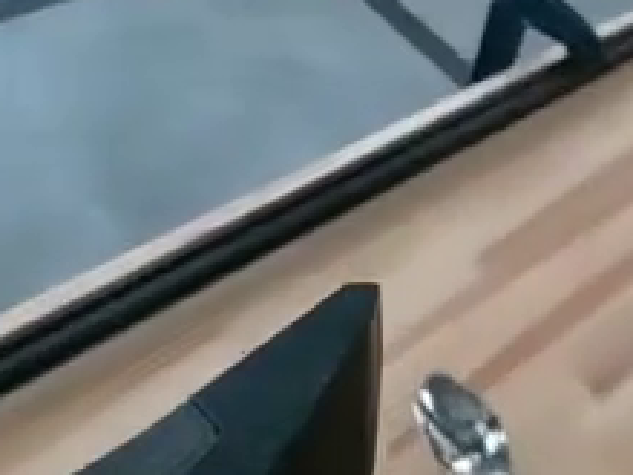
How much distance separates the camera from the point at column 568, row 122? 64.4 centimetres
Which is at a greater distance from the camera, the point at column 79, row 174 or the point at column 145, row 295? the point at column 79, row 174
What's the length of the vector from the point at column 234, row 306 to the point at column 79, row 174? 124.0 centimetres
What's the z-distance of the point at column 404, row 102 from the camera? 187.6 centimetres
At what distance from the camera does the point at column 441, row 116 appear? 61.8 centimetres
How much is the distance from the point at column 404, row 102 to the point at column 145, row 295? 141.5 centimetres
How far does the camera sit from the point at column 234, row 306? 53.4 centimetres
